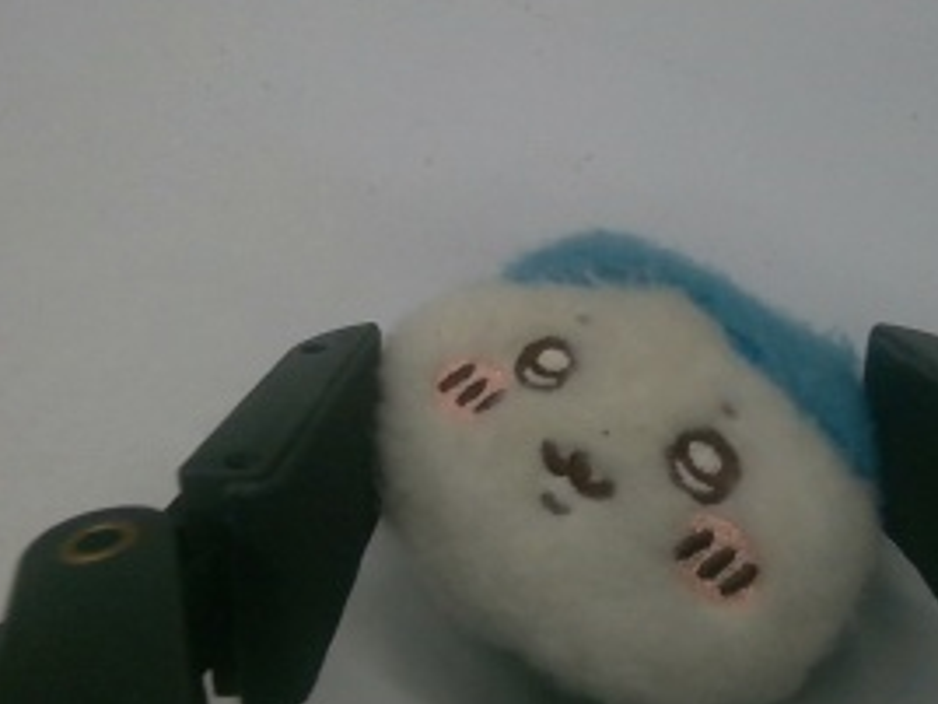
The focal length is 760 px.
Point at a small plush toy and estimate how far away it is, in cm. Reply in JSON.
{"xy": [631, 513], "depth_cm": 7.4}
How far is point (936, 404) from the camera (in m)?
0.078
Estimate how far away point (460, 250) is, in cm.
13.8
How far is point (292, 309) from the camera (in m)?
0.133
